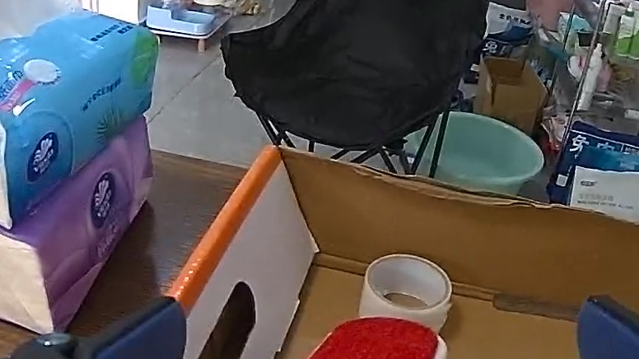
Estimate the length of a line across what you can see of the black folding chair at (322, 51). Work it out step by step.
Actual size ≈ 52.4 cm
Endpoints: (239, 31), (457, 85)
Size in the image = √((457 - 239)² + (85 - 31)²) = 225 px
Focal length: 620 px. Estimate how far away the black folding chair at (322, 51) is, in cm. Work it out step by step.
Distance = focal length · actual size / size in the image = 620 · 52.4 / 225 = 144.4 cm
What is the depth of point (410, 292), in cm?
31.8
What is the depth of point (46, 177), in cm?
24.4
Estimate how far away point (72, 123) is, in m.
0.26
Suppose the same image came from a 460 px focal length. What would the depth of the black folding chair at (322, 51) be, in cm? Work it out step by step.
Distance = focal length · actual size / size in the image = 460 · 52.4 / 225 = 107.1 cm
